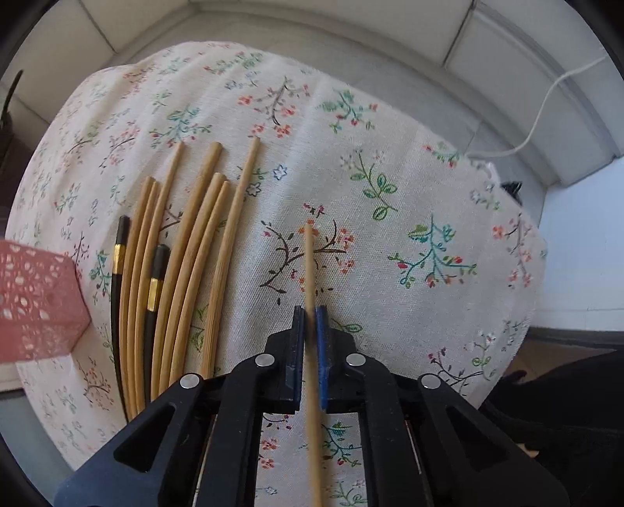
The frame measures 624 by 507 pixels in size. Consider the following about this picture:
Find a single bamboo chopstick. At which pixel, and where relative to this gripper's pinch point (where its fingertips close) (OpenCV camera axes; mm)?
(310, 269), offset (0, -27, -8)

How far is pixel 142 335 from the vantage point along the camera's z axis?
0.116 m

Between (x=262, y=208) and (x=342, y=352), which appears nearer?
(x=342, y=352)

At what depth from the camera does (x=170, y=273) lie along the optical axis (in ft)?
0.398

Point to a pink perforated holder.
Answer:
(35, 300)

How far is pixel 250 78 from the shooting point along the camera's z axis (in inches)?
5.83

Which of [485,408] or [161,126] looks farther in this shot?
[161,126]

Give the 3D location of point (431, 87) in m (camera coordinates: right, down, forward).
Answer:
(0.316, -0.441, 0.461)

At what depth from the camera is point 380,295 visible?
12.3cm

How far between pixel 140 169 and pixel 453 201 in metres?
0.218

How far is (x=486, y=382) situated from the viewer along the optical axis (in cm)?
10.8

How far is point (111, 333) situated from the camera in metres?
0.116

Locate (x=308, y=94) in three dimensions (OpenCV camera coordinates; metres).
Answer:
(-0.002, -0.113, 0.143)

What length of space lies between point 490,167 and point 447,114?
0.182 metres

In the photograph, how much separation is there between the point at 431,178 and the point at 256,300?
12.6 cm

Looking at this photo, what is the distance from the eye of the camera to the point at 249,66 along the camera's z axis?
152mm

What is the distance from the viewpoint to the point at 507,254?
122 mm

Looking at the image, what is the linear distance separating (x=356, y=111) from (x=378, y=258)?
0.099 metres

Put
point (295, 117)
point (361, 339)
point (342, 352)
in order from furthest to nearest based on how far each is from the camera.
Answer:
point (295, 117) → point (361, 339) → point (342, 352)

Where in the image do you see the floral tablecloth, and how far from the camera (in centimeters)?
(390,242), 12.7 centimeters
